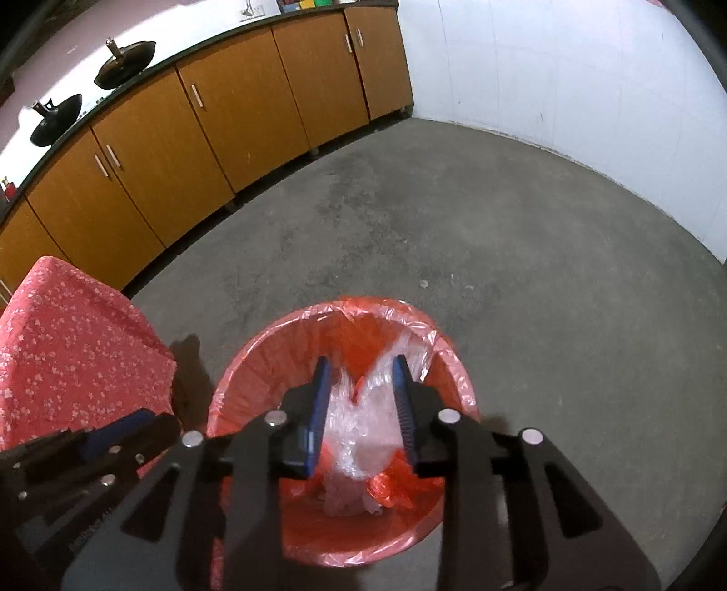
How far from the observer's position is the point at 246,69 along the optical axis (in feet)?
2.49

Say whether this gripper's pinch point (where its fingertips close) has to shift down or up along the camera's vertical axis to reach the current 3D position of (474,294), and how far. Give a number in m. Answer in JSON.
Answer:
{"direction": "up", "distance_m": 0.041}

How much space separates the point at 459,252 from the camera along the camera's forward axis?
0.70m

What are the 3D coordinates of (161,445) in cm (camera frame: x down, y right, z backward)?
(7.3, -9.8, -9.6)

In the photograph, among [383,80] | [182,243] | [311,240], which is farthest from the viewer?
[383,80]

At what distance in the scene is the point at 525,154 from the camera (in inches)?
38.97

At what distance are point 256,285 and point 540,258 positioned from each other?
807 millimetres

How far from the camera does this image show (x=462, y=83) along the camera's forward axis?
1.06 m

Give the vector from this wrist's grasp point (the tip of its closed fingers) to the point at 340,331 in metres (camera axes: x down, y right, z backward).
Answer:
(0.005, -0.027, -0.201)

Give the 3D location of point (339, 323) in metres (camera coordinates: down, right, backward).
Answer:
(0.031, -0.026, -0.323)

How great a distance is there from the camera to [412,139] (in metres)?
1.24

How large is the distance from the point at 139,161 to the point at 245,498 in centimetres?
116.5

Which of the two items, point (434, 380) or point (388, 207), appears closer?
point (434, 380)

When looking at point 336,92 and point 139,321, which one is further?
point 336,92

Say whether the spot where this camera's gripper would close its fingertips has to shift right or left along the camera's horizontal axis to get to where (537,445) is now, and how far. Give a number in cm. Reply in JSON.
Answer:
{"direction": "right", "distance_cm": 5.1}

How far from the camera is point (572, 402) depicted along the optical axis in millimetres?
401

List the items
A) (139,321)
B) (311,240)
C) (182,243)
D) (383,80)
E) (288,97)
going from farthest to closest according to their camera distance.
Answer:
(383,80) → (182,243) → (288,97) → (311,240) → (139,321)

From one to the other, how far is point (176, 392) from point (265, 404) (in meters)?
0.49

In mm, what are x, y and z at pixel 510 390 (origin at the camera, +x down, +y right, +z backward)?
(177, 281, -455)

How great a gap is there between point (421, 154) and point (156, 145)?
110.4 cm

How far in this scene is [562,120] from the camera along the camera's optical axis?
2.666 ft

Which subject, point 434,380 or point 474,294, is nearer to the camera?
point 434,380

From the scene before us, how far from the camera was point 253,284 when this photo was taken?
797 millimetres

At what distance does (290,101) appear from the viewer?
97.1 centimetres

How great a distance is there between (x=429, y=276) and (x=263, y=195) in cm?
88.1

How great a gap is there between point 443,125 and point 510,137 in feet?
1.29

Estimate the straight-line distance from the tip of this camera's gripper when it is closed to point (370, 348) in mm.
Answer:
208
